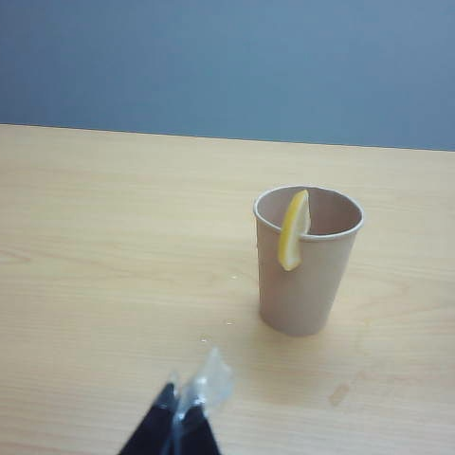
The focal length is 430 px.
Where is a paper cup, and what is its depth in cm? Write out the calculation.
Position in the image: (306, 261)
Opposite edges: (258, 263), (348, 258)
Size in pixels = √((348 - 258)² + (263 - 258)²) = 90 px
Real size ≈ 6.0 cm
Distance = focal length × real size / size in pixels = 430 × 6.0 / 90 = 28.7 cm
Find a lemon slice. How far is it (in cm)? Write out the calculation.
Position in the image: (293, 230)
Opposite edges: (285, 270), (303, 190)
Size in pixels = √((303 - 285)² + (270 - 190)²) = 82 px
Real size ≈ 4.8 cm
Distance = focal length × real size / size in pixels = 430 × 4.8 / 82 = 25.2 cm
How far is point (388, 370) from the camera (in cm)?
29.1
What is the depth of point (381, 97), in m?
0.645
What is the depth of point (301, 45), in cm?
62.0
